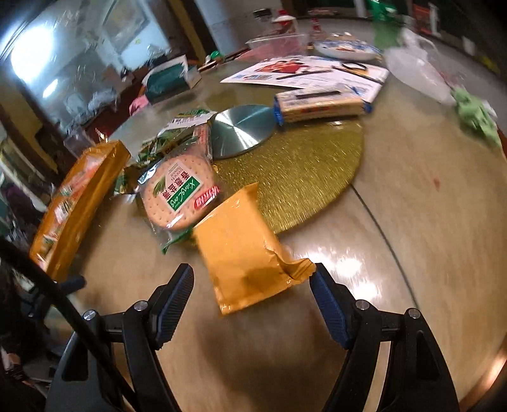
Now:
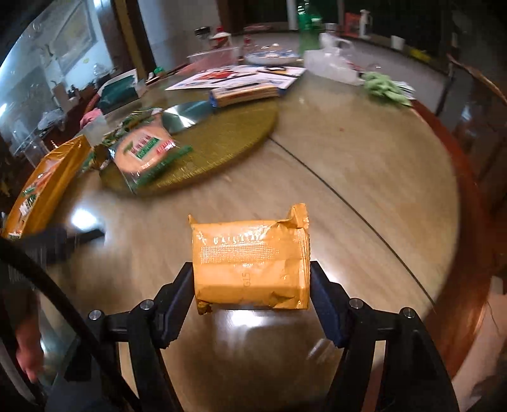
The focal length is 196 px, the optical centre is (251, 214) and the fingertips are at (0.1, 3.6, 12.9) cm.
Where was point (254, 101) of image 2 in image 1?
[332, 119]
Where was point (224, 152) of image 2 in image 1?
[293, 207]
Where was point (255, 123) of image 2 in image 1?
[335, 158]
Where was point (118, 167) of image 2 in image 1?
[146, 212]
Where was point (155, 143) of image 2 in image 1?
[194, 188]
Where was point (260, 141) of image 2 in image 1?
[341, 193]
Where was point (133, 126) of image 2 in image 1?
[168, 151]
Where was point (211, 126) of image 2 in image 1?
[275, 152]
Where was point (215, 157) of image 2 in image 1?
[280, 213]
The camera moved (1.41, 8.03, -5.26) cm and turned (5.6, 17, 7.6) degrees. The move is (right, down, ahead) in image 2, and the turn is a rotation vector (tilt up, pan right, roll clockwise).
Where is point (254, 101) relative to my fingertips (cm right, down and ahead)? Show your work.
Match in image 1: (332, 119)
Lens distortion: too large to triangulate
Estimated depth ≈ 28.0 cm
Right of the camera ≈ 0.6 cm
Down from the camera ≈ -18.3 cm
Offset = (right, down, depth) - fingertips = (0.6, -18.3, 28.0) - (0.1, 3.6, 12.9) = (0.5, -21.9, 15.1) cm
Is that point where the fingertips would close? no
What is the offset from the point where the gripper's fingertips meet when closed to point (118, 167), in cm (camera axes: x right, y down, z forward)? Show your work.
Match in image 1: (146, 212)
Lens distortion: too large to triangulate
Estimated depth ≈ 17.9 cm
Right of the camera ≈ -15.0 cm
Down from the camera ≈ -5.3 cm
Offset = (right, down, depth) - fingertips = (-15.0, -5.3, 17.9) - (0.1, 3.6, 12.9) = (-15.1, -8.9, 5.0) cm
Is that point where the fingertips would close? no
